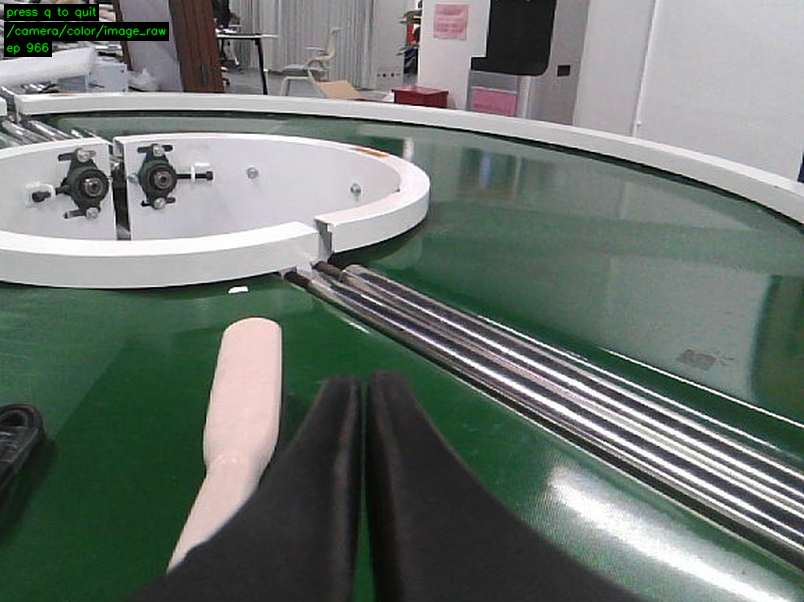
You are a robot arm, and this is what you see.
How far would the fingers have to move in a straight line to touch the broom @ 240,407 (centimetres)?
24.6 centimetres

